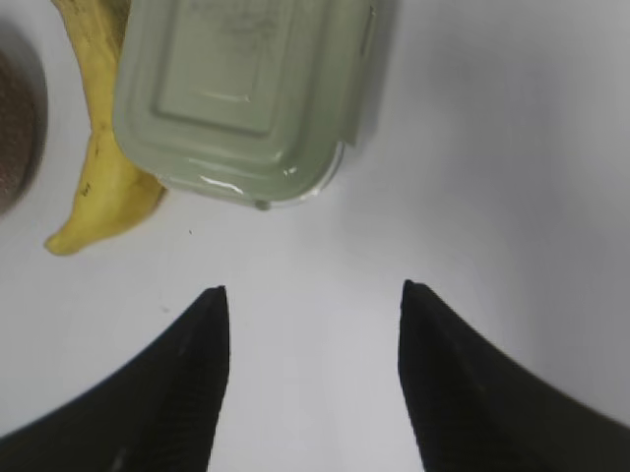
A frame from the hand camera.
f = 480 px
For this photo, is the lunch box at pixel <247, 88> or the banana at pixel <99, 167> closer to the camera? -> The lunch box.
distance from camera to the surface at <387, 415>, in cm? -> Roughly 23.3 cm.
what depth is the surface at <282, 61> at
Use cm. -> Roughly 18.9 cm.
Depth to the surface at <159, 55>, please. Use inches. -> Roughly 8.0 in.
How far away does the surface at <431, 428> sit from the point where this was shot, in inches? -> Roughly 3.8 in.
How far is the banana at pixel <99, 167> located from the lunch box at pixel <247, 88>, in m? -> Roughly 0.094 m.
